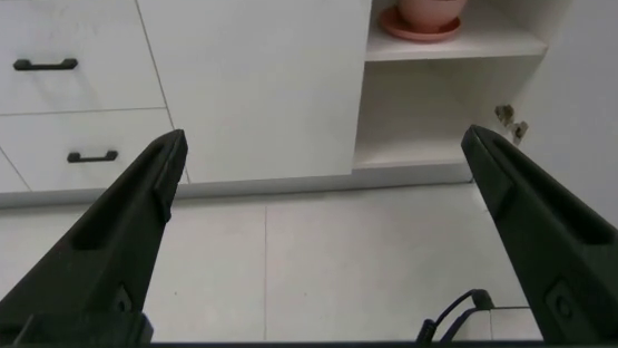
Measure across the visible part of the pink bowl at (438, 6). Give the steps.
True size ≈ 13.0 cm
Opposite edges: (398, 6), (464, 6)
Apparent size = 464 − 398 = 66 px
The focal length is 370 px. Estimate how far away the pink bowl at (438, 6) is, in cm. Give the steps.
Distance from the camera = focal length × true size / apparent size = 370 × 13.0 / 66 = 72.9 cm
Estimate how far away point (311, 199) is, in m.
0.95
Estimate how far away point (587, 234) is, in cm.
8.5
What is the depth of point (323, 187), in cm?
97.0
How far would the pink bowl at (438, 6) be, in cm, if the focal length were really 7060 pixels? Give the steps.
Distance from the camera = focal length × true size / apparent size = 7060 × 13.0 / 66 = 1390.6 cm
